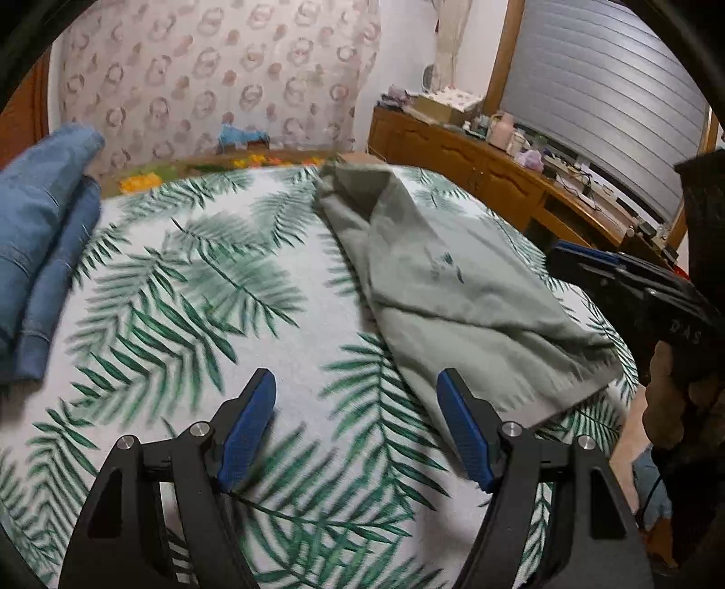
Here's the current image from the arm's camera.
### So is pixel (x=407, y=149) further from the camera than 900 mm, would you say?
Yes

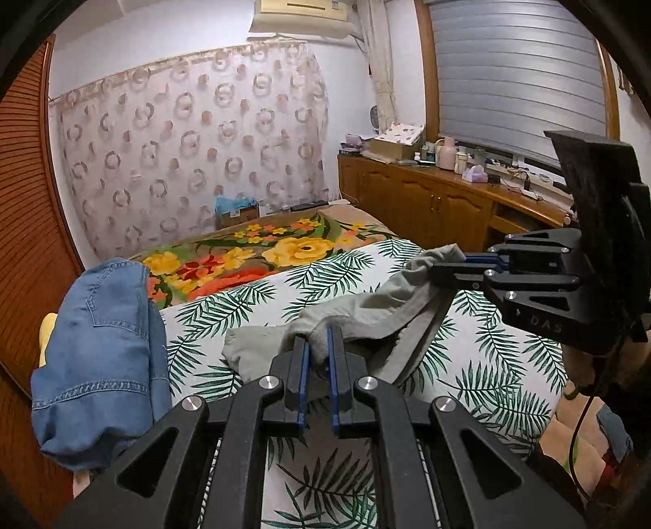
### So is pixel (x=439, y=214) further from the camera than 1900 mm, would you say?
No

